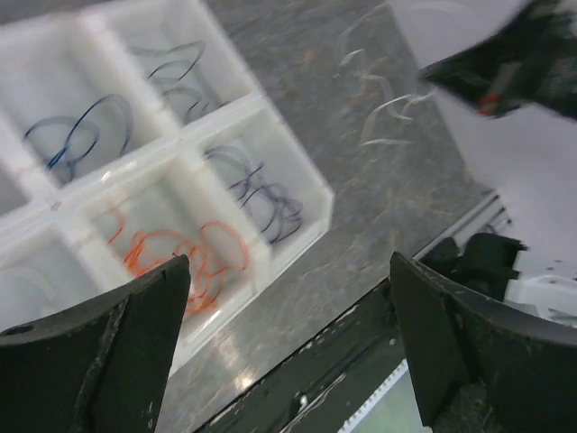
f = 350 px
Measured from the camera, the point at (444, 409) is 10 cm away.
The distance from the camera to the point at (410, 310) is 12 cm.
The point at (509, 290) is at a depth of 44 cm.
